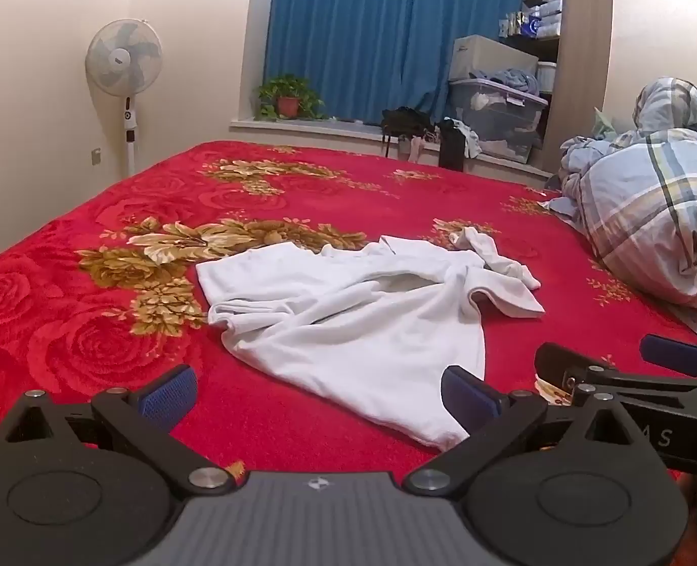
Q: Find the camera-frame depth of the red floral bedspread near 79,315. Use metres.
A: About 0.37 metres.
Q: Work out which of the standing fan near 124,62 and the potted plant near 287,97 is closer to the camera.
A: The standing fan.
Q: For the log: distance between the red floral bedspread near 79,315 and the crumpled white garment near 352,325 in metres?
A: About 0.33 metres.
